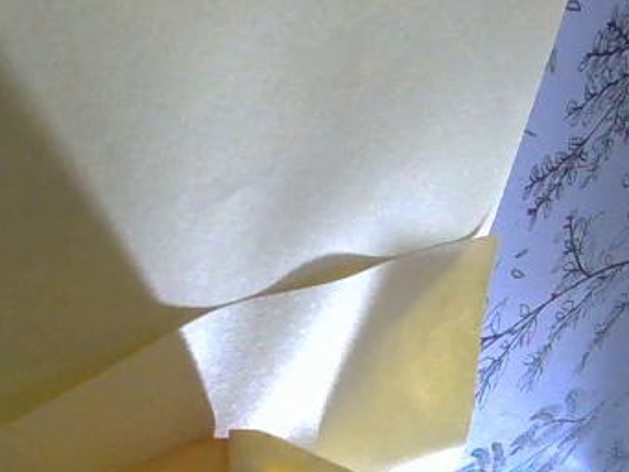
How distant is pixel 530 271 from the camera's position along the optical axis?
14.1 cm

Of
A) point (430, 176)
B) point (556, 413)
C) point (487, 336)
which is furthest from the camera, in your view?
point (556, 413)

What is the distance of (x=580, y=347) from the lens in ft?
0.600

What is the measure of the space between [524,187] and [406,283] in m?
0.031

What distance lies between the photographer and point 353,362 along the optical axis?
106mm

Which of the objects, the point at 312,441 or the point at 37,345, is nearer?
the point at 37,345

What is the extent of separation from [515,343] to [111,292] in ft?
0.341

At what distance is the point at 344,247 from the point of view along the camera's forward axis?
0.092 meters

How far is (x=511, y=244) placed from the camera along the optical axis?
12.9 centimetres

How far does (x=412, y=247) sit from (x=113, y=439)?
4.9cm

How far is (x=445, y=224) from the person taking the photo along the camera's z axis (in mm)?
107

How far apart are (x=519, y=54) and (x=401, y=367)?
50 millimetres

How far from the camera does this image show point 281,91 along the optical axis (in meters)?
0.073

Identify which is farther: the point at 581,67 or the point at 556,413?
the point at 556,413

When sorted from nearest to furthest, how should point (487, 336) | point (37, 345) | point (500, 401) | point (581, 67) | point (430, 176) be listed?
point (37, 345) → point (430, 176) → point (581, 67) → point (487, 336) → point (500, 401)

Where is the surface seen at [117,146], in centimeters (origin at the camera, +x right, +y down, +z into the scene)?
(-1.7, -0.8, 6.1)

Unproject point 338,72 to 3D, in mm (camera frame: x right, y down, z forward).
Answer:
(2, -17, 77)

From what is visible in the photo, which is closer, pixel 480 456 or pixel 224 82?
pixel 224 82

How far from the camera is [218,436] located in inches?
3.57

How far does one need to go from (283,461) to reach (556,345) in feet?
0.341

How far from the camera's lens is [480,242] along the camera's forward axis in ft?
0.385

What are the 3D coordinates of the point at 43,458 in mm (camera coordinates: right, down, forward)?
(-27, 23, 71)

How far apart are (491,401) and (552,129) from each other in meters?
0.062
